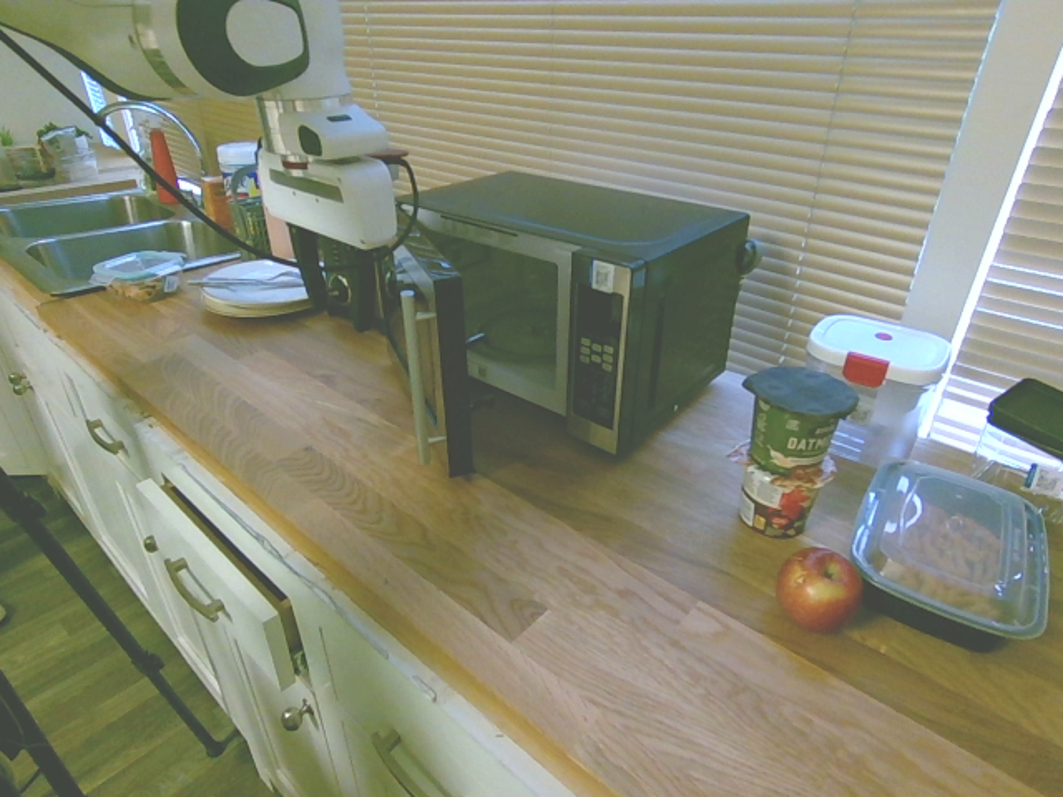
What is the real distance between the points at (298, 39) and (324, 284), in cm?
26.5
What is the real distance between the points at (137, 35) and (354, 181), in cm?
17.9
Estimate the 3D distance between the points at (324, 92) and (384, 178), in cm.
8.7
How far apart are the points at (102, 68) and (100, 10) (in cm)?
4.4
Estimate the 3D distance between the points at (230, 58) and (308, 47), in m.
0.073
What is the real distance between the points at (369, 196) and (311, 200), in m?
0.088
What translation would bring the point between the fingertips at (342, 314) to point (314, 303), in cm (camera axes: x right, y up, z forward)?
-3.6, 1.5, 1.6
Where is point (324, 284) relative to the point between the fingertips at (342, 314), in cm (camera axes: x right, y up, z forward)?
-2.5, 3.5, 1.7
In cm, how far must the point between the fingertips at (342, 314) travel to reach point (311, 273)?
5.7
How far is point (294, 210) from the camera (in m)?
0.657
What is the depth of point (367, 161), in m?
0.575
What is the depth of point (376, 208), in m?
0.580
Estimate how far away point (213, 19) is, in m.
0.459
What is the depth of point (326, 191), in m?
0.606
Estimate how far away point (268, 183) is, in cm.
67.7
